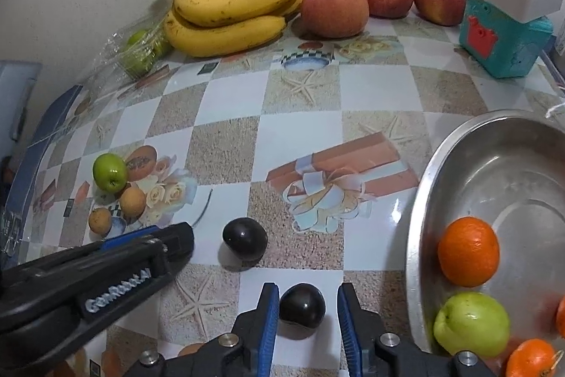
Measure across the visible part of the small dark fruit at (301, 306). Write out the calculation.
Real size ≈ 2.3 cm
Edge pixels: (297, 324), (308, 283)
Size in the image = √((308 − 297)² + (324 − 283)²) = 42 px
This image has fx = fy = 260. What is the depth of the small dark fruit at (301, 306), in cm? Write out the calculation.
Depth = focal length × real size ÷ size in the image = 260 × 2.3 ÷ 42 = 14.2 cm
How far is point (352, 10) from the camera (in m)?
0.189
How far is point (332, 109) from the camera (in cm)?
19.5
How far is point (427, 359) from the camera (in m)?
0.072
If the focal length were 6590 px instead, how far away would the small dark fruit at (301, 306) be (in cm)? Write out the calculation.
Depth = focal length × real size ÷ size in the image = 6590 × 2.3 ÷ 42 = 360.9 cm
